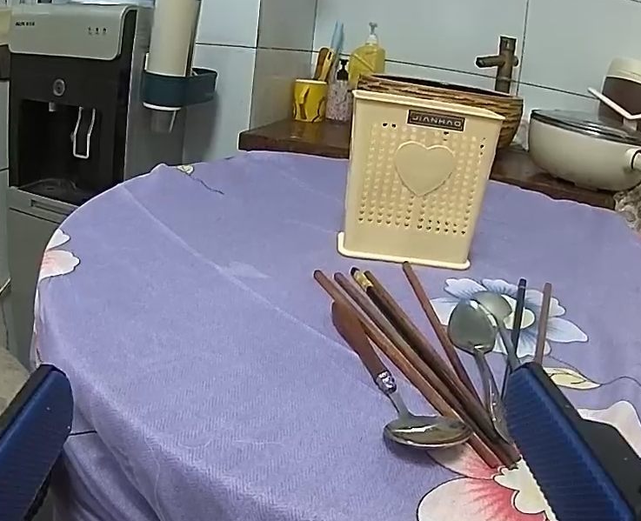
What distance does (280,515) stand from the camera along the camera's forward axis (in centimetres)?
22.7

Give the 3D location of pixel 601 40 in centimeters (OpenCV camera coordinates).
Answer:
(78.3, -58.0, 123.2)

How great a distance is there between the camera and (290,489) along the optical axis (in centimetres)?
24.0

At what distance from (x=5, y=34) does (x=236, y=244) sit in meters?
0.859

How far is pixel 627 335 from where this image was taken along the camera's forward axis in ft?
1.329

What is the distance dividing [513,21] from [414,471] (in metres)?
1.357

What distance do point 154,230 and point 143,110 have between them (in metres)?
0.591

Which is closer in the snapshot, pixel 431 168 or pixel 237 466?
pixel 237 466

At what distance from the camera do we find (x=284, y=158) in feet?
2.725

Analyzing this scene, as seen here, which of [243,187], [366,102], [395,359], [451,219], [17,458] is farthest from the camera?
[243,187]

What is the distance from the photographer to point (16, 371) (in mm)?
434

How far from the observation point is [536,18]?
126.4cm

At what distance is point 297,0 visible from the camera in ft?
4.126

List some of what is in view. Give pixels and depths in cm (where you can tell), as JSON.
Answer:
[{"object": "water dispenser", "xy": [77, 103]}, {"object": "cream perforated utensil holder", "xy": [419, 190], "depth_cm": 49.5}]

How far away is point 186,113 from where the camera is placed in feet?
3.931

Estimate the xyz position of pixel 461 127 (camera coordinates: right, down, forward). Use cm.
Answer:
(13.0, -12.0, 46.8)

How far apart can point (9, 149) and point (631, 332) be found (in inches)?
47.02

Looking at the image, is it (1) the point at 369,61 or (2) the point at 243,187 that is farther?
(1) the point at 369,61
